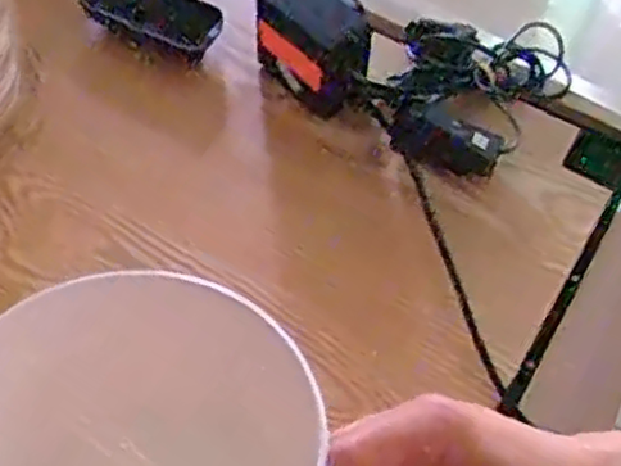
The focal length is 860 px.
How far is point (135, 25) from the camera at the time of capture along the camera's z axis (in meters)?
0.66

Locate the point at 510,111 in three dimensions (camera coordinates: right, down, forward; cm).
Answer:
(14.6, -8.9, 62.7)

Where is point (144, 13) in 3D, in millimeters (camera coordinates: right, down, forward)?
(-128, -169, 663)

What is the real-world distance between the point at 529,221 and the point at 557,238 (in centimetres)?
2.2

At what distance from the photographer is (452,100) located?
61.0 centimetres

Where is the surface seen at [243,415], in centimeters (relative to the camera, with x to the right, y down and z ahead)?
(-3.4, 9.3, 44.1)

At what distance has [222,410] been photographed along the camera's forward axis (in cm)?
43.6

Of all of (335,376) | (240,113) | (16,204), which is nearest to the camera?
(335,376)

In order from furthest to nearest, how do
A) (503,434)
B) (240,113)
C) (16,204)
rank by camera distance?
(240,113) → (16,204) → (503,434)

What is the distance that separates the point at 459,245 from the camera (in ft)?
1.94

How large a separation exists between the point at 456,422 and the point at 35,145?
0.39 meters

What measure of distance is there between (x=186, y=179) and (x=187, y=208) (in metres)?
0.03

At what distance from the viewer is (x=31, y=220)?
575 millimetres

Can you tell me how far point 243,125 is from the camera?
640 mm

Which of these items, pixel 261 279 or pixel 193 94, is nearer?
pixel 261 279

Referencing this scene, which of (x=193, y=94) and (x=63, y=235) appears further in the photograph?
(x=193, y=94)

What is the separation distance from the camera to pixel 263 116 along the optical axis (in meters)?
0.65

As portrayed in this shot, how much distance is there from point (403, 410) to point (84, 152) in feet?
1.16

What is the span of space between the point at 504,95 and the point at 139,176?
0.27 m

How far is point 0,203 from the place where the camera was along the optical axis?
22.86 inches

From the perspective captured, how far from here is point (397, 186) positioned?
0.61 meters

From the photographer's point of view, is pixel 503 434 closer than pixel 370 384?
Yes

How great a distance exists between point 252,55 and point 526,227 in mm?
246
